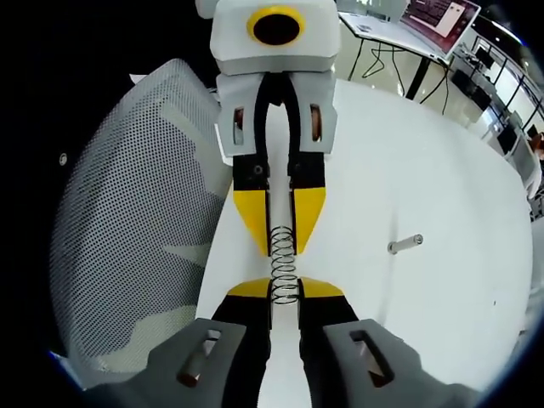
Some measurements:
1. Compute the depth of the spot at pixel (399, 150) in camera coordinates. Measure in inches.
9.9
2. Is the spot at pixel (171, 96) more remote from the camera than the spot at pixel (337, 97)? Return a boolean.
false
3. The spot at pixel (330, 186) is it farther from camera than the spot at pixel (232, 160)? Return a boolean.
true
4. What is the depth value of the spot at pixel (416, 146) (inches)?
10.1
5. Give the depth of the spot at pixel (226, 57) relative to the camera. Measure in inches.
3.0
6. From the spot at pixel (226, 57), how far is the spot at pixel (337, 97) (inches)?
12.1
7. Not the pixel distance, the real one: how far is the spot at pixel (399, 150) from the spot at pixel (330, 186) (inches)?
6.2
